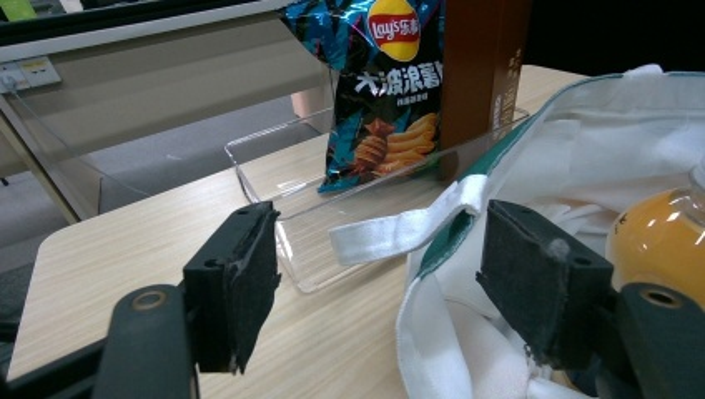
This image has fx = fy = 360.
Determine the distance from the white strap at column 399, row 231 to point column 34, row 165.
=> 159.7 cm
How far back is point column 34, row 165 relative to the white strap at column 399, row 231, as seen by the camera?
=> 108.3 cm
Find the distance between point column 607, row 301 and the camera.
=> 6.7 cm
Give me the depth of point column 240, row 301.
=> 7.5 cm
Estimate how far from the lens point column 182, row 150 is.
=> 206.0 cm
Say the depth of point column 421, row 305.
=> 17.3 cm
